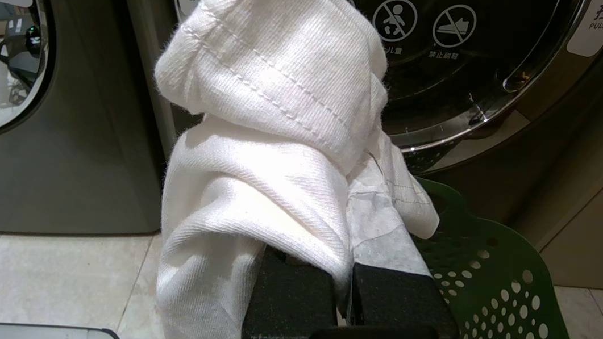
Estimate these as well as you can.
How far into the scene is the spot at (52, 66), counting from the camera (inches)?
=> 20.3 inches
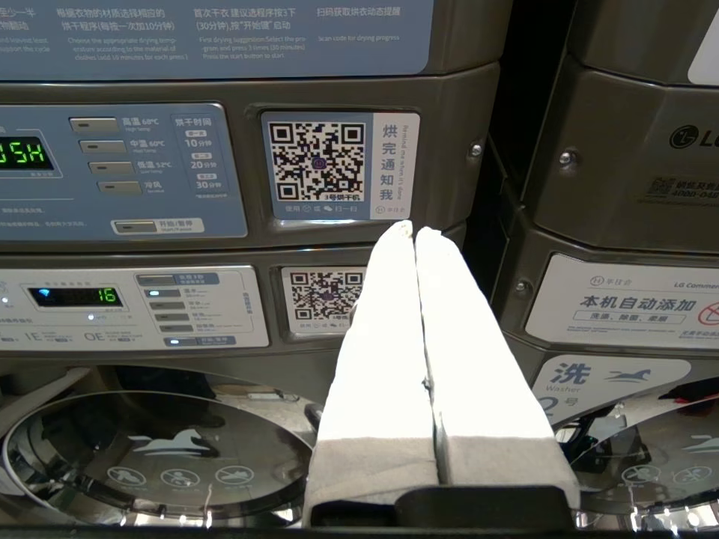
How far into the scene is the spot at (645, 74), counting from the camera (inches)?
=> 11.5 inches
